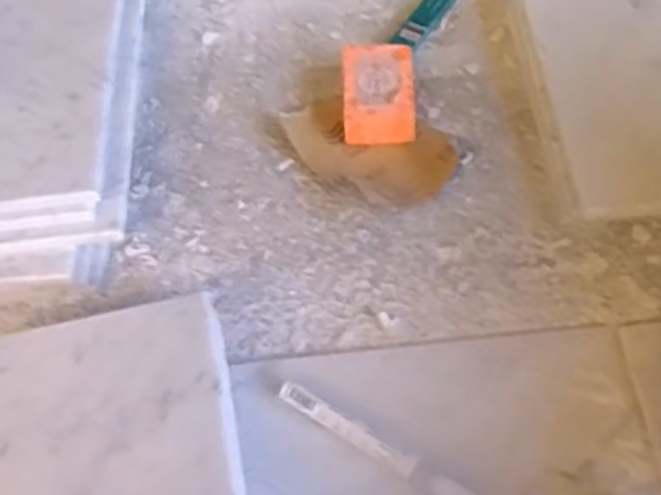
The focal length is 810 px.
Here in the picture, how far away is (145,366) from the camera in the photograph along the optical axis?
0.50m

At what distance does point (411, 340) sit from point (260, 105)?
0.28 metres

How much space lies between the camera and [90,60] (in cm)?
67.8

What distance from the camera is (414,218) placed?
0.62 metres

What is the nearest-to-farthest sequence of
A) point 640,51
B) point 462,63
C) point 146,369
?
point 146,369 → point 640,51 → point 462,63

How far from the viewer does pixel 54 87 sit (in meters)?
0.66

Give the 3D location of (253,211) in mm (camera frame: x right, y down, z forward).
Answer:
(-60, -28, 641)

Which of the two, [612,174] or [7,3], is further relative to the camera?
[7,3]

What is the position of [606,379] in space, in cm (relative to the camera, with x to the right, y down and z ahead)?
(17.9, 8.6, 51.3)

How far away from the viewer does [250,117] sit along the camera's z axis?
71.1 centimetres

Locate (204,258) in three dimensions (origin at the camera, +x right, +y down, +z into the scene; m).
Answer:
(-0.096, 0.009, 0.619)

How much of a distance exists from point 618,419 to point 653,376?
41 mm

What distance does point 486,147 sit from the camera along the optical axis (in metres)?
0.67

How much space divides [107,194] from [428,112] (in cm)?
27.4

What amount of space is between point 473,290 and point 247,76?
307mm

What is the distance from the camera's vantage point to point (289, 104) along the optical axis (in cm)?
70.4

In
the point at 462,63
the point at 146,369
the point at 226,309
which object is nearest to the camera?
the point at 146,369

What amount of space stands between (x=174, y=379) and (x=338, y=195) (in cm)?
22.3

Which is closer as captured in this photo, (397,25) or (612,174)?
(612,174)

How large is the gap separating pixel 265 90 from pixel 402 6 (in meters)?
0.16

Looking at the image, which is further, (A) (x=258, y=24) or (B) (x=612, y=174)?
(A) (x=258, y=24)

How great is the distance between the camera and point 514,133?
669 millimetres

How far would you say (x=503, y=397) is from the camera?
20.33 inches
